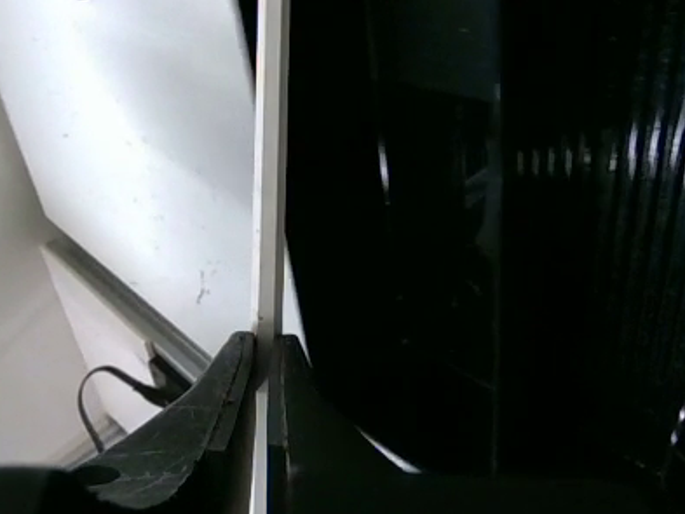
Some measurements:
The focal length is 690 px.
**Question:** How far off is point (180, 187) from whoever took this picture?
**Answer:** 0.388 metres

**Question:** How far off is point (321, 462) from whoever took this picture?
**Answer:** 0.078 metres

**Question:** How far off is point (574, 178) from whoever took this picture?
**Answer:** 0.175 metres

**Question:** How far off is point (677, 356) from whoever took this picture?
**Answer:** 0.193 metres

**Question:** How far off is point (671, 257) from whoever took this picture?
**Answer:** 0.179 metres

